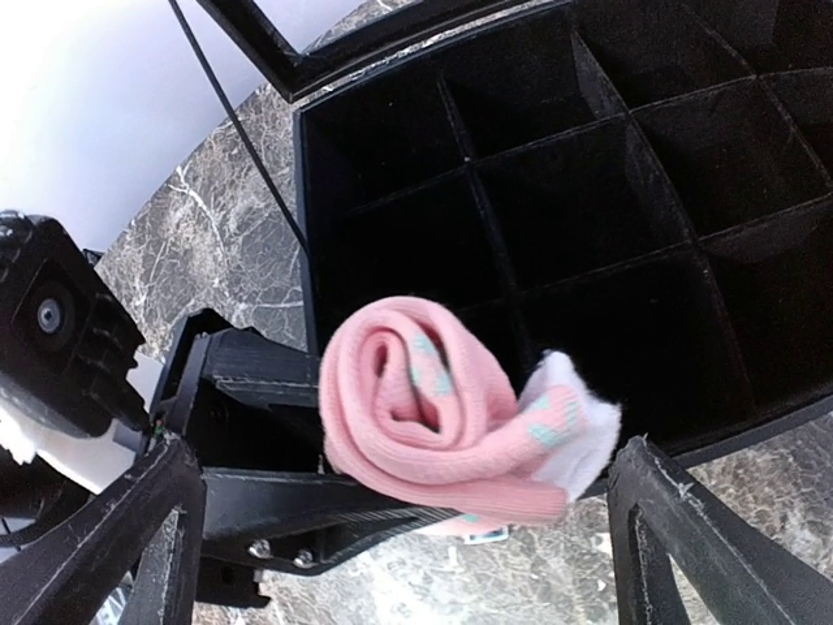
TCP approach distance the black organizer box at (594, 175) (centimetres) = 18.0
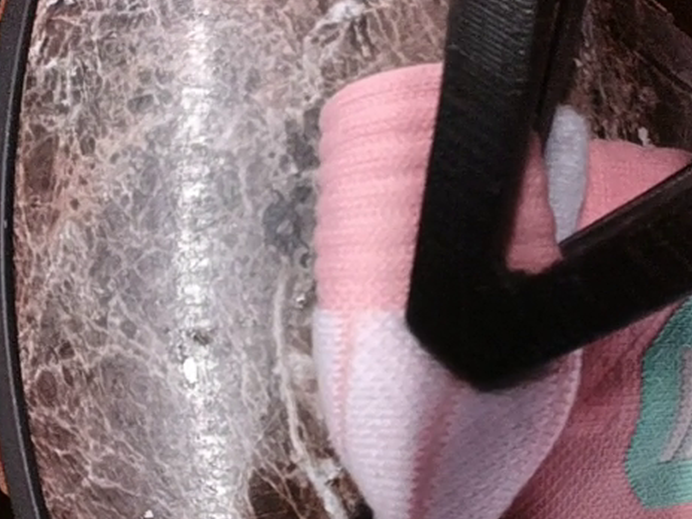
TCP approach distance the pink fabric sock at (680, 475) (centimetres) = 1.1
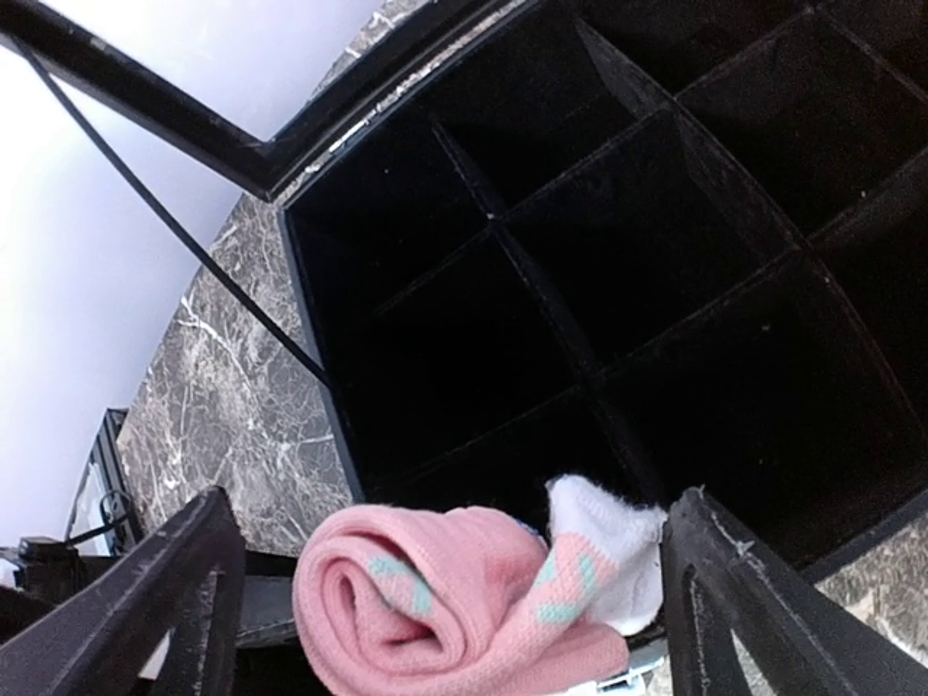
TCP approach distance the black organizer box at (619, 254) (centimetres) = 15.4
